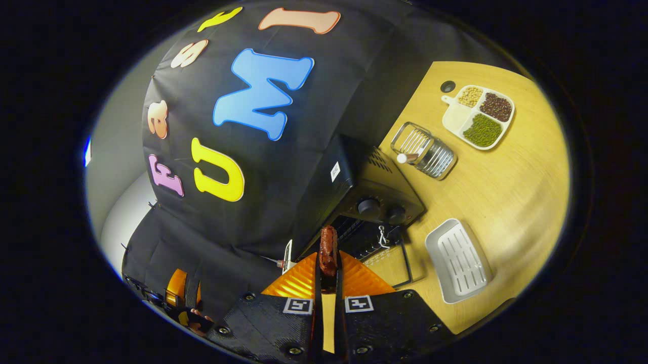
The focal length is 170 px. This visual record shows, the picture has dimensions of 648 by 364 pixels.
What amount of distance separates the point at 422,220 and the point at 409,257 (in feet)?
0.31

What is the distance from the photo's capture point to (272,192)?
0.65 m

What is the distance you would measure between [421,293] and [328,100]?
59.8cm

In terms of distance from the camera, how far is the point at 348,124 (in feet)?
1.55

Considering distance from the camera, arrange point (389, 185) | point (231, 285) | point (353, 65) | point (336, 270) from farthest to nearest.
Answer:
1. point (231, 285)
2. point (353, 65)
3. point (389, 185)
4. point (336, 270)

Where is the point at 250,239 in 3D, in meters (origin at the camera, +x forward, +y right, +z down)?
(0.773, -0.405, 0.334)

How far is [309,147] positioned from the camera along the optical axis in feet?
1.74

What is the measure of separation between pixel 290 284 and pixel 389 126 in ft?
1.77

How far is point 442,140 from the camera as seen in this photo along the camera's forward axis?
278 mm

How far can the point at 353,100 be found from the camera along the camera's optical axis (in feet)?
1.38

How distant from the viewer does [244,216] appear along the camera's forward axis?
0.72m

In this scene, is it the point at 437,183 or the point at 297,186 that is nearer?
the point at 437,183

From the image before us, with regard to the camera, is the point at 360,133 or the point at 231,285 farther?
the point at 231,285

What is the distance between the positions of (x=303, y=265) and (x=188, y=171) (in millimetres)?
815

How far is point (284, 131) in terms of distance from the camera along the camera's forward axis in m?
0.49

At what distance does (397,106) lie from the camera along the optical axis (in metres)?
0.42

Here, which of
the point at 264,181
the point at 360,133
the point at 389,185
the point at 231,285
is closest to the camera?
the point at 389,185

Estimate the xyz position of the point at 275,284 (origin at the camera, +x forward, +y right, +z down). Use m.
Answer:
(0.078, -0.031, 0.069)

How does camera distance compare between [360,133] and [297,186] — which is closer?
[360,133]

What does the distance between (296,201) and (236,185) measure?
0.28m

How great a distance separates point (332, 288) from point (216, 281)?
135.0 cm

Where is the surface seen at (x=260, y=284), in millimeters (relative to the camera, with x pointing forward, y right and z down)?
(833, -435, 757)

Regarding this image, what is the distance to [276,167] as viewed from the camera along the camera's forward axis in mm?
579
